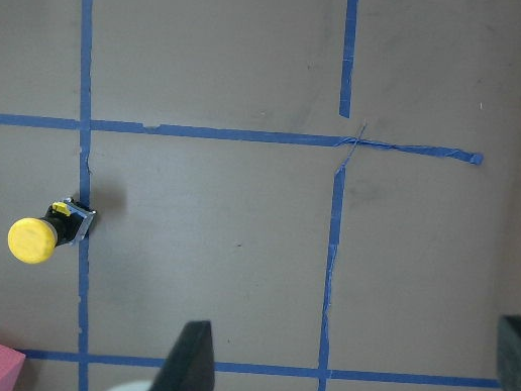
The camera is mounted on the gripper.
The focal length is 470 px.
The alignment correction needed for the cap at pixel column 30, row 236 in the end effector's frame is 246 millimetres left and 27 millimetres down.
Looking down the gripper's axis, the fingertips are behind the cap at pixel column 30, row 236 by 214 millimetres.
